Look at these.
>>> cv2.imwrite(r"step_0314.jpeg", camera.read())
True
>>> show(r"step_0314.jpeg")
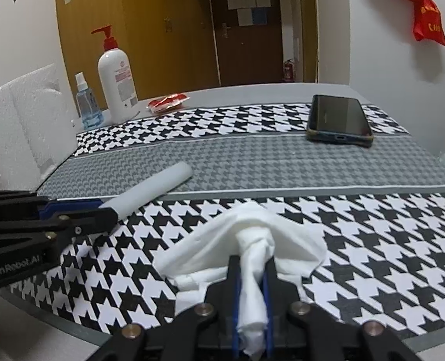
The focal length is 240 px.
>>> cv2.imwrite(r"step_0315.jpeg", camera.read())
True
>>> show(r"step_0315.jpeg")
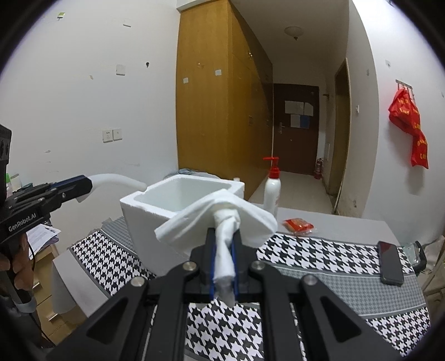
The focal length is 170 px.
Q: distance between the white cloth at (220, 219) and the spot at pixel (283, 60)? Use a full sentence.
distance from the white cloth at (220, 219) to the spot at pixel (283, 60) is roughly 411.7 centimeters

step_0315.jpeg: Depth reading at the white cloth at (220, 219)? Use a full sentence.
The camera sees the white cloth at (220, 219) at a depth of 10.6 centimeters.

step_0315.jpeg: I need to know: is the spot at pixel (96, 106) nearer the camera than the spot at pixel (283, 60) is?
yes

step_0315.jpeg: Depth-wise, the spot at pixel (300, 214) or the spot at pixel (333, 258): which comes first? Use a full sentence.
In the comparison between the spot at pixel (300, 214) and the spot at pixel (333, 258), the closer to the camera is the spot at pixel (333, 258).

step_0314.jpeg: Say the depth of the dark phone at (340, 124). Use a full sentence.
By my estimate, the dark phone at (340, 124) is 25.1 centimeters from the camera.

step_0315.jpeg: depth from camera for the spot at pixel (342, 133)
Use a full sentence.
The camera depth at the spot at pixel (342, 133) is 208.8 centimeters.

